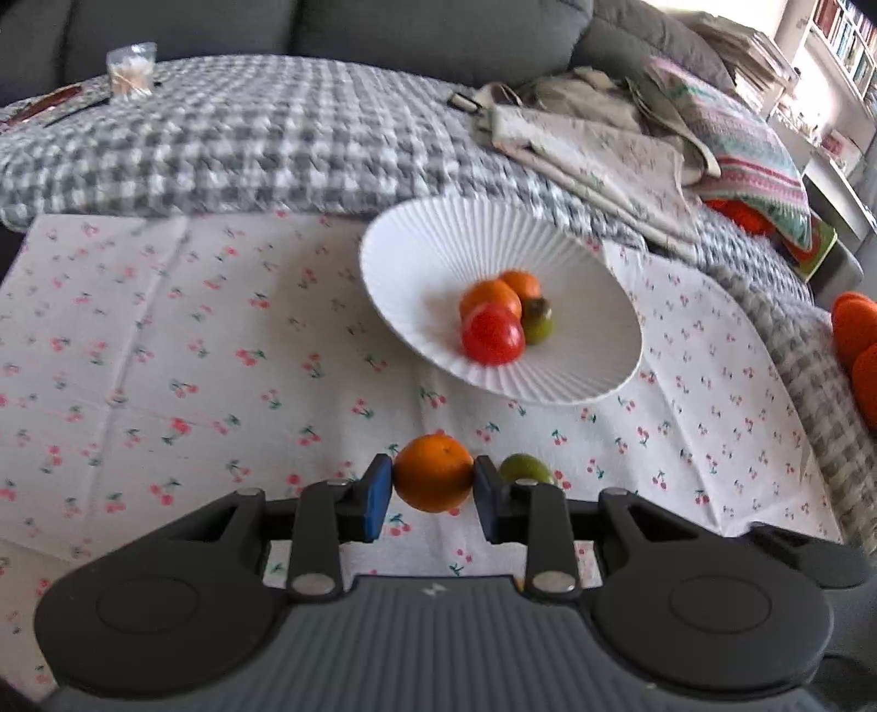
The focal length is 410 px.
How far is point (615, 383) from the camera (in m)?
0.235
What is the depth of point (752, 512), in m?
0.240
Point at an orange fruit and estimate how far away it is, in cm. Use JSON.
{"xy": [432, 480], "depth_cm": 13.5}
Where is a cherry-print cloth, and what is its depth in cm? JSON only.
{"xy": [164, 350], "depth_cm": 21.8}
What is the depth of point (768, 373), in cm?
33.3
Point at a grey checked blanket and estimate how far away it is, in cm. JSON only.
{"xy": [246, 143], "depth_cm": 30.0}
